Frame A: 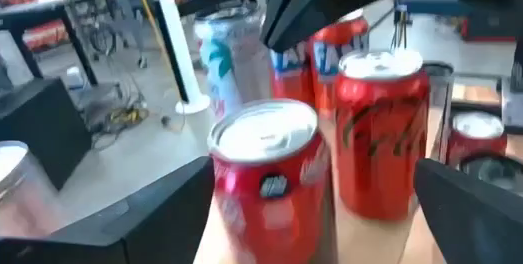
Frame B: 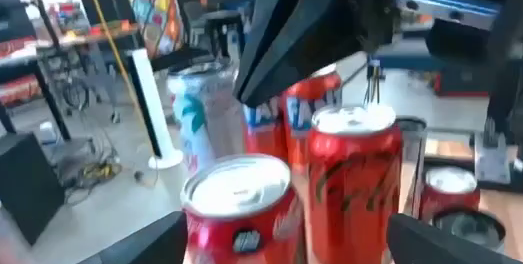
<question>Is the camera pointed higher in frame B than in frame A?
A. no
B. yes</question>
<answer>B</answer>
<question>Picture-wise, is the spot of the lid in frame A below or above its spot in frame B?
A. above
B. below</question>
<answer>A</answer>
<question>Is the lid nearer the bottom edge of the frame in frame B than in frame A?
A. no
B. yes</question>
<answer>B</answer>
